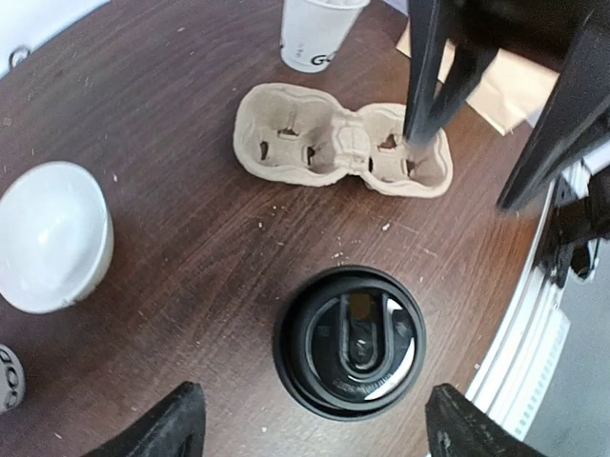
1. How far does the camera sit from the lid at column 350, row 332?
Looks like 0.157 metres.
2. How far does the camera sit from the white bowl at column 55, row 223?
Looks like 0.220 metres.
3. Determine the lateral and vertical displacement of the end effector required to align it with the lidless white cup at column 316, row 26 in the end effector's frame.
Go 0.001 metres left and 0.168 metres up.
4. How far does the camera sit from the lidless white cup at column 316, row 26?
Looks like 0.276 metres.
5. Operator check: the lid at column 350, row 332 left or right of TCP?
Hmm, right.
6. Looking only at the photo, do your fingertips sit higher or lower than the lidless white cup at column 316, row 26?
In the photo, the fingertips appear lower than the lidless white cup at column 316, row 26.
